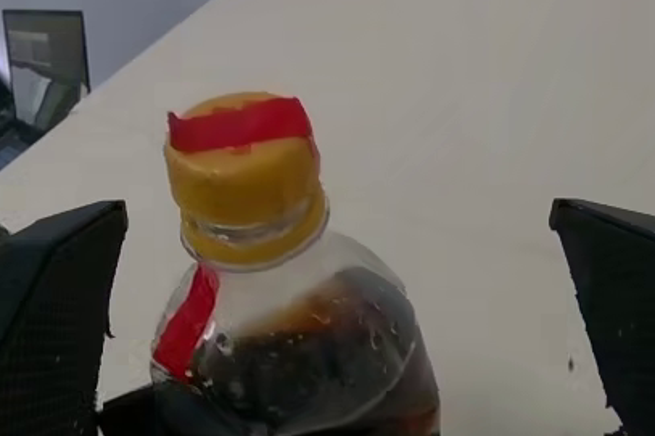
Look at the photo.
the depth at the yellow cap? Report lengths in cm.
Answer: ~10.0 cm.
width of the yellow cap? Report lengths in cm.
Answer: ~2.5 cm.
